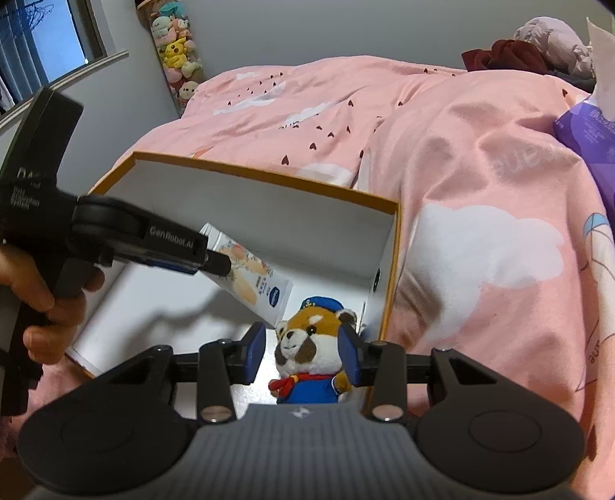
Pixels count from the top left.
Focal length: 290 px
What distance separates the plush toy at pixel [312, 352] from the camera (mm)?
The depth is 213 mm.
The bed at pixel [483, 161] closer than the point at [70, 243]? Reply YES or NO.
NO
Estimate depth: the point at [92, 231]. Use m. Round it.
0.12 m.
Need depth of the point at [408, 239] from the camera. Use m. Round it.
0.21 m or so.
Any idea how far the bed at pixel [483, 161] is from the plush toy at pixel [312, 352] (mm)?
212 mm
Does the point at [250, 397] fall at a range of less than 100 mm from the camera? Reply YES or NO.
NO
